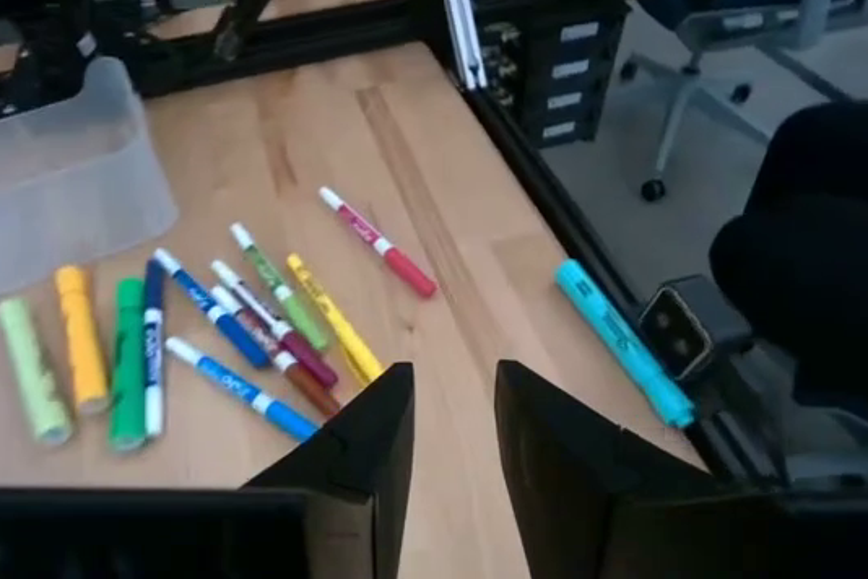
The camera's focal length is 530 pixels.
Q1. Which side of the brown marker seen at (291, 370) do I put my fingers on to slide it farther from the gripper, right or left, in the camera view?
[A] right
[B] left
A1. A

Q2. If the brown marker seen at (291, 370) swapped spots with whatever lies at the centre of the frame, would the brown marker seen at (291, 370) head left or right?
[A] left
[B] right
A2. B

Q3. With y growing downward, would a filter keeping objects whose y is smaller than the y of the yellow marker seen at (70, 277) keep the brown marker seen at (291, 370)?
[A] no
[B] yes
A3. A

